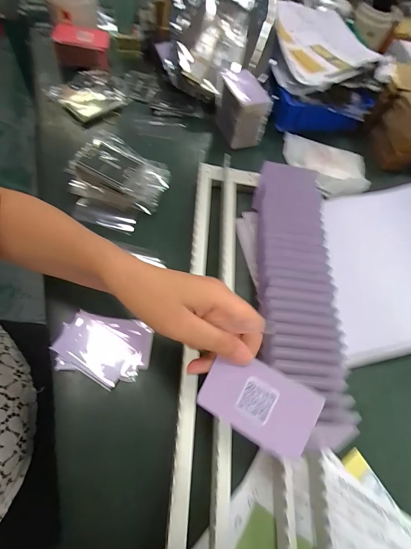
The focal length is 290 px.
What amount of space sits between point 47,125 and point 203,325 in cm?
53.1

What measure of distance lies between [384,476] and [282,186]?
410mm

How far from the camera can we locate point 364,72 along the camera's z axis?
549 millimetres

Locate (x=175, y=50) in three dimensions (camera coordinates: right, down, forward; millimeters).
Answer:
(-59, -441, 569)

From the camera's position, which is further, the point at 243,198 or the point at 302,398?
the point at 243,198

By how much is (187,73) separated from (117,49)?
0.22 metres

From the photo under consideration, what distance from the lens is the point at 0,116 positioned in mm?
1520

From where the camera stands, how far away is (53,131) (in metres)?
0.53

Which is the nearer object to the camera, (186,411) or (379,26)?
(186,411)

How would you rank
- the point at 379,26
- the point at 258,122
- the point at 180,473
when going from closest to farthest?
1. the point at 180,473
2. the point at 258,122
3. the point at 379,26

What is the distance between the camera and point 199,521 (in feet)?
0.98

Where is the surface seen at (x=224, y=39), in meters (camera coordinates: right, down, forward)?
(0.036, -0.445, 0.546)

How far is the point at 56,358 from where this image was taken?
1.108 feet

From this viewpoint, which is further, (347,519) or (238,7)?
(238,7)

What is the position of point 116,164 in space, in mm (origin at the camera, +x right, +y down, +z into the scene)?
(-131, -162, 426)

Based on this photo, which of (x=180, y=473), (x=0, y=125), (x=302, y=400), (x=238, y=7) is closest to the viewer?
(x=302, y=400)

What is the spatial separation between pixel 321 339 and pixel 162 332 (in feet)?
0.90

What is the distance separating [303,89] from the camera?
1.801ft

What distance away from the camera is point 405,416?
391 millimetres

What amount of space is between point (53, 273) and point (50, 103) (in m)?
0.39

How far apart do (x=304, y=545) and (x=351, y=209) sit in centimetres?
44.6

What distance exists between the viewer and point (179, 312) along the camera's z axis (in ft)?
0.74

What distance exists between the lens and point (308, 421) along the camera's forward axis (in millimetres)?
212
